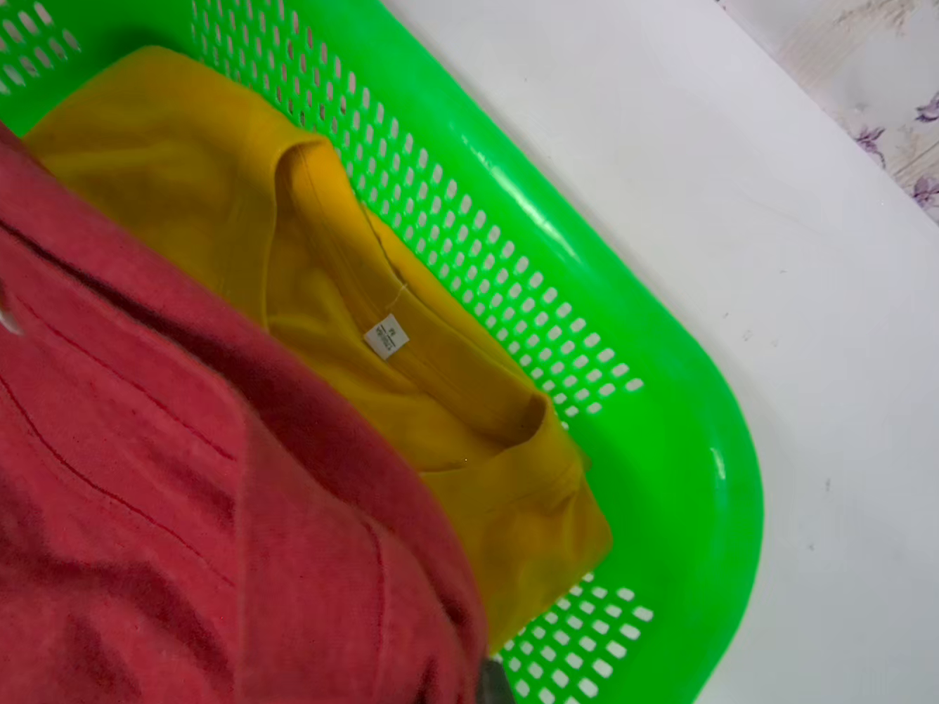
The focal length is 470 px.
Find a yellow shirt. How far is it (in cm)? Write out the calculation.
Location: (422, 406)
Edge pixels: (108, 68), (580, 579)
Apparent size = √((580 − 108)² + (579 − 68)²) = 696 px
True size ≈ 28.2 cm
Depth = focal length × true size / apparent size = 470 × 28.2 / 696 = 19.0 cm
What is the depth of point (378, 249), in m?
0.201
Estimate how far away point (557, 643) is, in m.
0.170
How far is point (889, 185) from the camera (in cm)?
32.9
